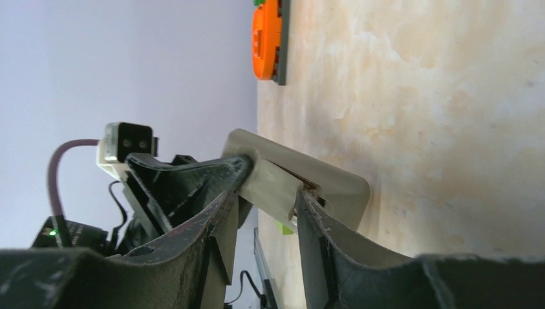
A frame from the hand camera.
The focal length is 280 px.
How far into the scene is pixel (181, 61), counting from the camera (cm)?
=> Roughly 65.9 cm.
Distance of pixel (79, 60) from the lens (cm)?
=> Roughly 62.2 cm.
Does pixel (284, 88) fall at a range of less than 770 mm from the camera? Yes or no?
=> Yes.
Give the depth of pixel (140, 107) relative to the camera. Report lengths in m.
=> Roughly 0.659 m.
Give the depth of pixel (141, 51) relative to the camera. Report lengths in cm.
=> Roughly 64.1 cm.
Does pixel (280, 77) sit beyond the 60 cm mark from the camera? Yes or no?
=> No.
